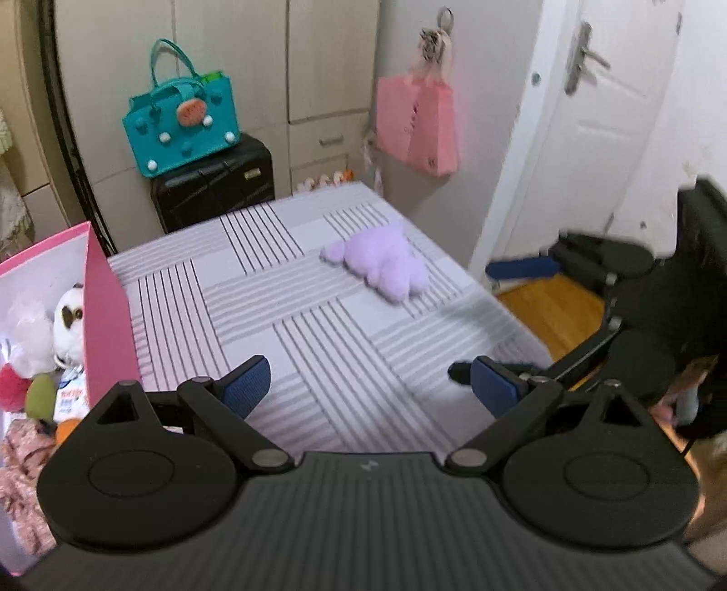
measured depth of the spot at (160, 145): 698 millimetres
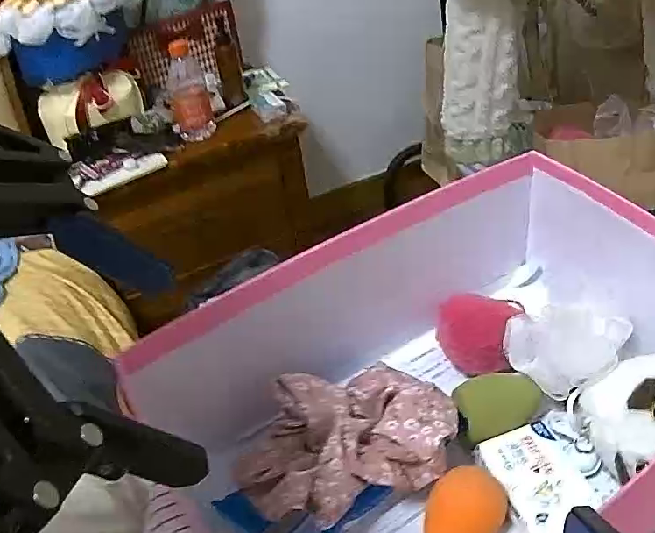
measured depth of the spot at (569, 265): 413 millimetres
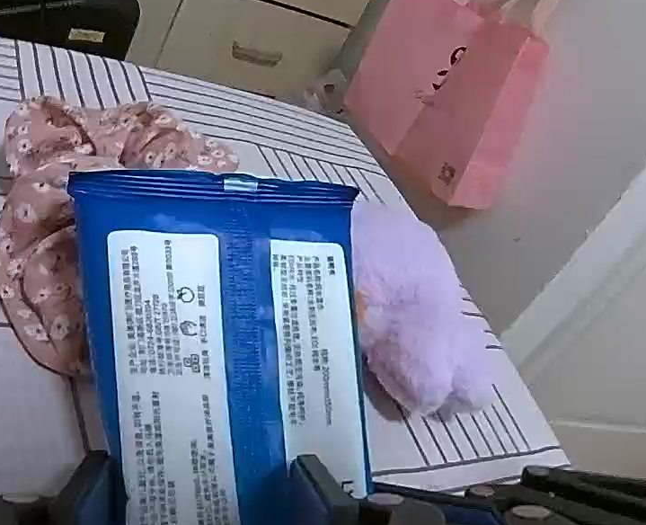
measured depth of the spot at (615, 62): 783 millimetres
